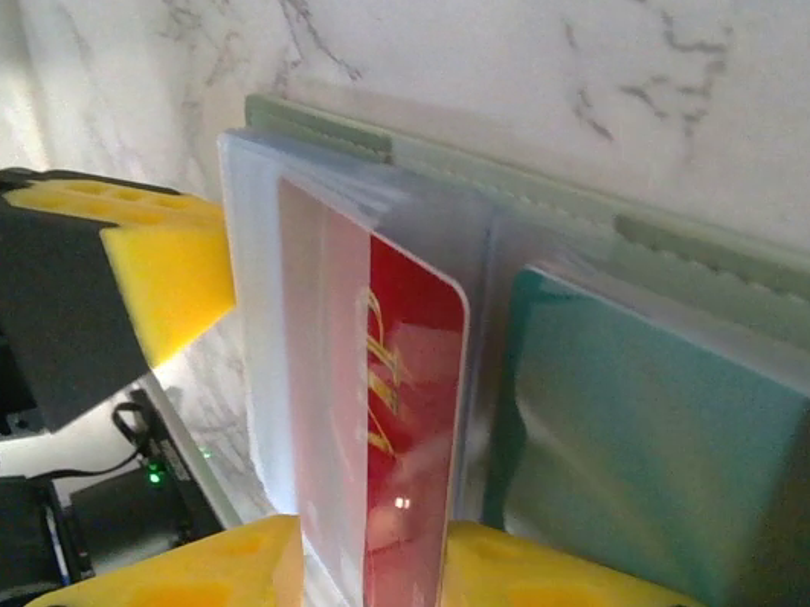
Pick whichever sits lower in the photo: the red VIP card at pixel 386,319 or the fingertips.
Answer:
The fingertips.
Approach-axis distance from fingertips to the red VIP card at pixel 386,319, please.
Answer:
0.008 metres.
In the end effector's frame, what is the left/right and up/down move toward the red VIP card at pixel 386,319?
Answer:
Right: 0.002 metres, up: 0.035 metres.
